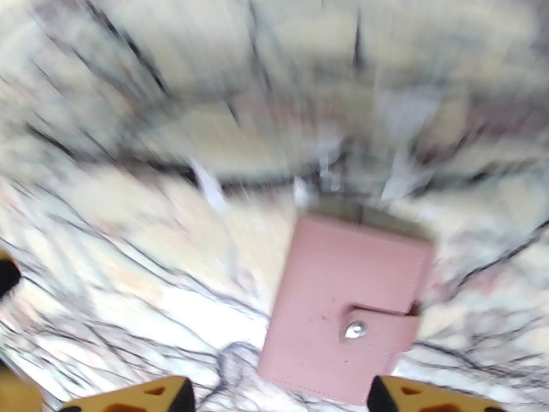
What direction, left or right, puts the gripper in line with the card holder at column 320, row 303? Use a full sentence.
With the gripper as reference, the card holder at column 320, row 303 sits to the right.
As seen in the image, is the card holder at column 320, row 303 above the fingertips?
Yes.
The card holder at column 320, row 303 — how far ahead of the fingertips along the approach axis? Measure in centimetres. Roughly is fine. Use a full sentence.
The forward offset of the card holder at column 320, row 303 from the gripper's fingertips along the approach axis is 9 centimetres.
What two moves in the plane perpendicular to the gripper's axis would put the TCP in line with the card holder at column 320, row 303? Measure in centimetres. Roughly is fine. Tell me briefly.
Move 2 centimetres right and 6 centimetres down.
